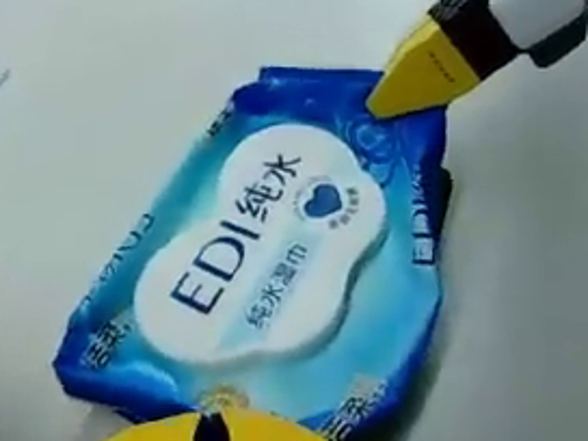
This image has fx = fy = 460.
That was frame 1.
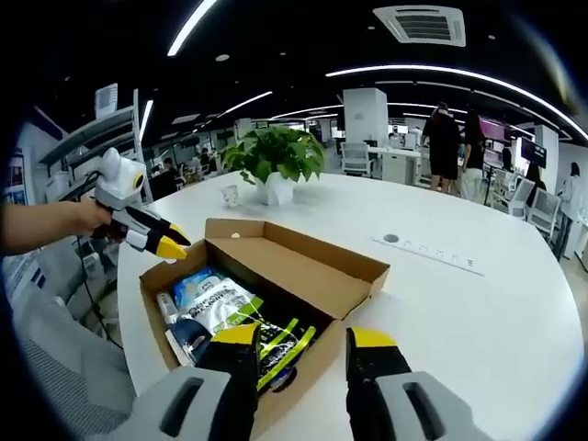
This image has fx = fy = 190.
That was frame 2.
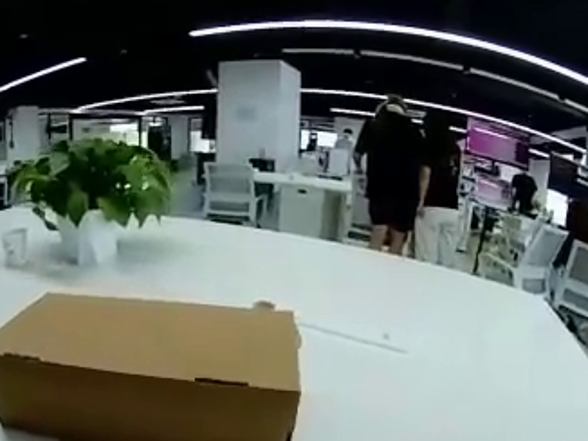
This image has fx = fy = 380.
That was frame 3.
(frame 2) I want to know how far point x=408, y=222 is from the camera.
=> About 52.2cm
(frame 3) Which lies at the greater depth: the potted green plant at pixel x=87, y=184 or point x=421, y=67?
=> Point x=421, y=67
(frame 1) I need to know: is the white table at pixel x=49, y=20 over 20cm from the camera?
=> Yep
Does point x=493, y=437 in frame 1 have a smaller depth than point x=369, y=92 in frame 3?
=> Yep
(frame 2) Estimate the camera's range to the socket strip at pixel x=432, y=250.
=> About 38.5cm
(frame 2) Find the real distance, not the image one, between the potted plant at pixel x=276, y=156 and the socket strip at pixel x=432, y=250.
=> About 53.6cm
